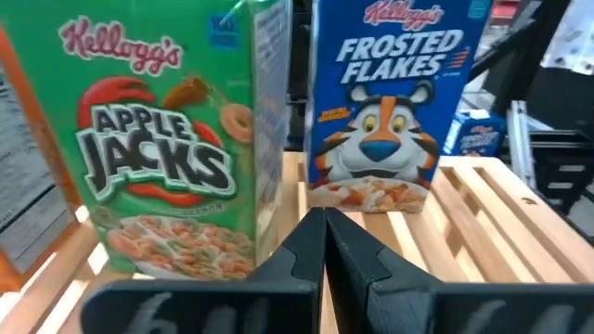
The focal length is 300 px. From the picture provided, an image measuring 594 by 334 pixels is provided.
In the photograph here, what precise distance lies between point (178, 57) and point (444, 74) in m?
0.12

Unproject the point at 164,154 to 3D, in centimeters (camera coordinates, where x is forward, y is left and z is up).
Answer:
(9.6, 4.3, 0.5)

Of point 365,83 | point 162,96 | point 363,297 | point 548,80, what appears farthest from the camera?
point 548,80

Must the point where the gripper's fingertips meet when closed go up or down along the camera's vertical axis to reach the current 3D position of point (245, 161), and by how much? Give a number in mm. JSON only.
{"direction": "up", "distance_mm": 21}

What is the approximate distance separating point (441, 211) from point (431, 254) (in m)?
0.04

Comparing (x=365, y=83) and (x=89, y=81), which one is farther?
(x=365, y=83)

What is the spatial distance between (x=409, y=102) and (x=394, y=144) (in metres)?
0.02

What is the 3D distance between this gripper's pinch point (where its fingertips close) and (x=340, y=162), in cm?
5.8

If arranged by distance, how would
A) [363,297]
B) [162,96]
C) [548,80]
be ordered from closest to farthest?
[363,297] → [162,96] → [548,80]

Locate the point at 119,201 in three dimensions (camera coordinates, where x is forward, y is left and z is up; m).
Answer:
(0.111, 0.067, -0.012)

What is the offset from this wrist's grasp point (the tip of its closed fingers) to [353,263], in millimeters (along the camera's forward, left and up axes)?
(-42, -2, -2)

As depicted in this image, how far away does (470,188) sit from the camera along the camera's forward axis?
0.21 metres

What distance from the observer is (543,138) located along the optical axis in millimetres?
605

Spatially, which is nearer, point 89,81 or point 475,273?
point 89,81

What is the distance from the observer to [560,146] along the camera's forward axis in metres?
0.58

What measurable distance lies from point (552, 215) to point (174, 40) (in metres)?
0.23

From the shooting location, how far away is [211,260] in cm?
12.1

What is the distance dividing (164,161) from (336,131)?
8.4 cm

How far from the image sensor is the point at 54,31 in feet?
0.26

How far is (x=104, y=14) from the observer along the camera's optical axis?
0.07m

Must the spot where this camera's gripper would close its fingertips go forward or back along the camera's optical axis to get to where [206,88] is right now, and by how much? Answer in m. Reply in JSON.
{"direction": "back", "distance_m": 0.028}

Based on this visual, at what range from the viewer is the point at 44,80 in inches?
3.42

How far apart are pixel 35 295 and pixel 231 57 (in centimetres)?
14.0

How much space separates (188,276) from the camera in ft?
0.43

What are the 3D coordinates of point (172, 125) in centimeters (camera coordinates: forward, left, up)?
(9.0, 3.8, 1.3)

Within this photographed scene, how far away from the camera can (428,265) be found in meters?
0.15

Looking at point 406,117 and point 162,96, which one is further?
point 406,117
